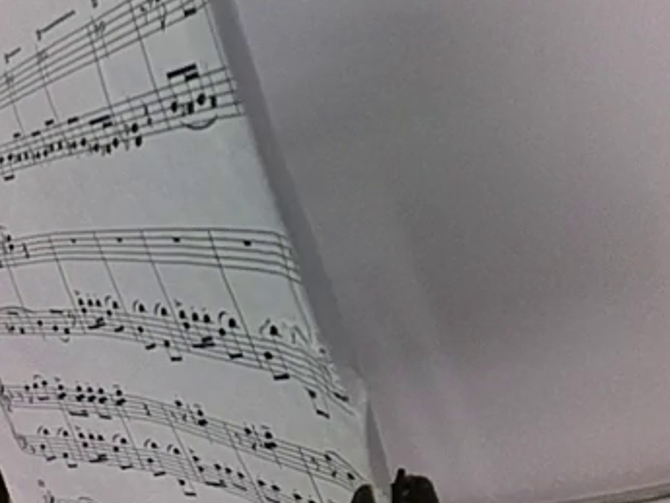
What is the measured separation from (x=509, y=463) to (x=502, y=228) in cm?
32.6

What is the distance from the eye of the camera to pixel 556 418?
0.682 metres

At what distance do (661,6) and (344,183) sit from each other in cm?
30.4

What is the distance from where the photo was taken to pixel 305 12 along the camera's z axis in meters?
0.507

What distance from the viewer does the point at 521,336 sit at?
63.0cm

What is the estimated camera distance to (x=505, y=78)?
0.493 metres

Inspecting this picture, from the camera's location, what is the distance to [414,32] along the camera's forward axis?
493 mm

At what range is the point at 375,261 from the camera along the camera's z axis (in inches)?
24.58

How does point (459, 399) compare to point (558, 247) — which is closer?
point (558, 247)

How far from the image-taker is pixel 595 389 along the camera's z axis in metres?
0.646

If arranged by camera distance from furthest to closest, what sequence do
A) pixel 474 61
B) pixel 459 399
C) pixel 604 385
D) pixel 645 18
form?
pixel 459 399 → pixel 604 385 → pixel 474 61 → pixel 645 18

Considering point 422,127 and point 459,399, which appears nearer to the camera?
point 422,127

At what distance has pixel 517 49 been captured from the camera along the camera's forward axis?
47.8 cm

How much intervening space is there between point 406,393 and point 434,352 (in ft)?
0.235

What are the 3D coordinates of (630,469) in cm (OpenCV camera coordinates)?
(33.6, 26.2, 70.0)

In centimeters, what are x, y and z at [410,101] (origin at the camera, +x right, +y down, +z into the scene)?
(6.1, -12.0, 52.5)

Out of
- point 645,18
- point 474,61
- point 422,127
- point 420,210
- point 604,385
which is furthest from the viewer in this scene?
point 604,385

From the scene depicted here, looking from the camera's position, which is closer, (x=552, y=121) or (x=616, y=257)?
(x=552, y=121)

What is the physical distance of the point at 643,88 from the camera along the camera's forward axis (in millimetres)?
467

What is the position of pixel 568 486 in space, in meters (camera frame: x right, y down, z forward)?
(0.273, 0.290, 0.742)

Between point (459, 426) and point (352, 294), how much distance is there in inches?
8.15

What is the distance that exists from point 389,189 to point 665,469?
1.545 ft

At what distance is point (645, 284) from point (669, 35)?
0.232 metres
